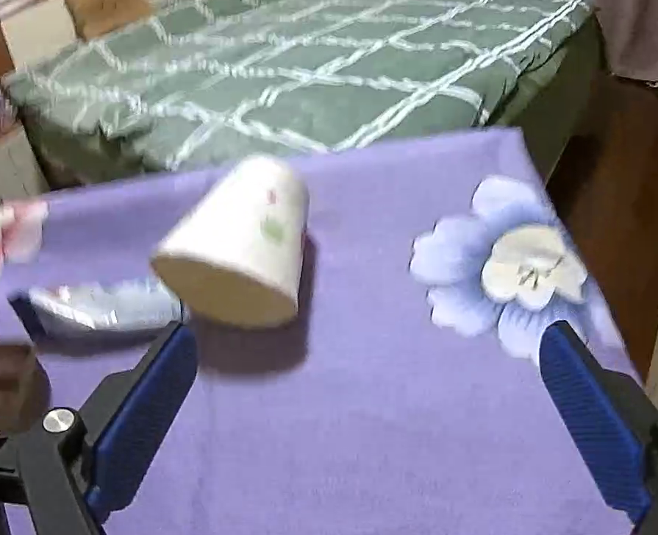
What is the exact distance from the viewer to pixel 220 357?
24.0cm

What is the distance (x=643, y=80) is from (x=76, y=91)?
288.3 centimetres

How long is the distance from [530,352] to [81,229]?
0.337m

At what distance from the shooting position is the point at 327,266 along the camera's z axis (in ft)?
0.905

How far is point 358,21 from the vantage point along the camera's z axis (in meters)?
1.433

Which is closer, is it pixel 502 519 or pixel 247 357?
pixel 502 519

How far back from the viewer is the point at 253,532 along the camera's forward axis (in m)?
0.167

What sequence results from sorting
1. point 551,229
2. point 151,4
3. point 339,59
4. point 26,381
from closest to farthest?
point 26,381, point 551,229, point 339,59, point 151,4

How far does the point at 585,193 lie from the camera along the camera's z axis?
1.481 meters

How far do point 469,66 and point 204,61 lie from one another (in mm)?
895

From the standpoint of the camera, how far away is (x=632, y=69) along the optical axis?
1.993m

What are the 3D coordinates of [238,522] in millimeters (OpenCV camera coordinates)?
(-40, 111, 171)

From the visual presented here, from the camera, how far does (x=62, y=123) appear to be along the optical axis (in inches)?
49.55

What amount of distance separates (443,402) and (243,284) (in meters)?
0.111

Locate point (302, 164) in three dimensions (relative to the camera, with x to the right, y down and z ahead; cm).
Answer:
(-2.1, -7.7, 33.6)

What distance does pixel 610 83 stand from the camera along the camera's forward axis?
208.5 cm

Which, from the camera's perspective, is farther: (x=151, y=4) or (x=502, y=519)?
(x=151, y=4)

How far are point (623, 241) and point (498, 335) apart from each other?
1377 mm

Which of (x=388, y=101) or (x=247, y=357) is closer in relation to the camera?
(x=247, y=357)

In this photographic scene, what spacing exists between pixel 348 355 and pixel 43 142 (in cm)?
180.2

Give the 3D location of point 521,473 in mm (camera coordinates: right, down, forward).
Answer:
(78, 89, 164)

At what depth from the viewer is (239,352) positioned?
240 millimetres

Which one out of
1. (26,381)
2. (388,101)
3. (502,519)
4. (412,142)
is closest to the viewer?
(502,519)
